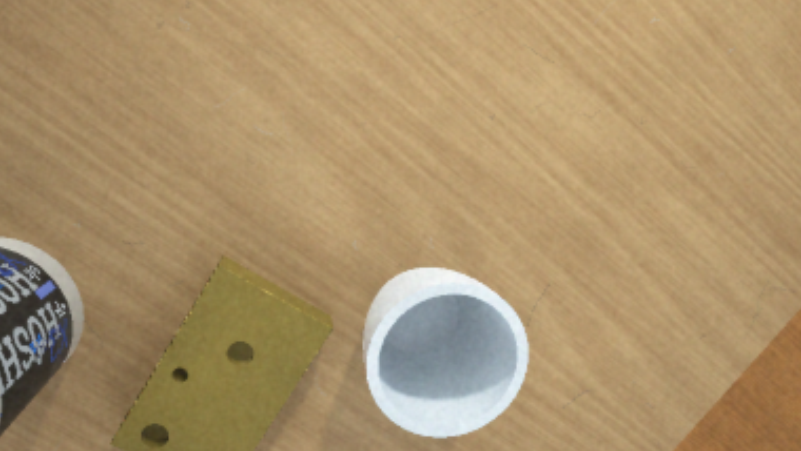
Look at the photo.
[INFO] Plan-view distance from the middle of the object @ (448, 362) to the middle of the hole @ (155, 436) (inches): 5.2 inches
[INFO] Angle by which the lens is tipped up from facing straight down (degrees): 15 deg
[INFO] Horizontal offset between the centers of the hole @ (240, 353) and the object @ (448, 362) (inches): 3.4 inches
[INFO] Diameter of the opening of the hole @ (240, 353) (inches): 0.5 inches
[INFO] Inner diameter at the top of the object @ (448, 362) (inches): 2.2 inches
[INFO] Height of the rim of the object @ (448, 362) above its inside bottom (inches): 2.2 inches
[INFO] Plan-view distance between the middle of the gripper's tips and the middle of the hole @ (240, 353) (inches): 2.0 inches
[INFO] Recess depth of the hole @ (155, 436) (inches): 0.3 inches
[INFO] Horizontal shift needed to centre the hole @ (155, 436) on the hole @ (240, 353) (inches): 2.2 inches
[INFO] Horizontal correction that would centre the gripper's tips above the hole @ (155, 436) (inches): 4.2 inches
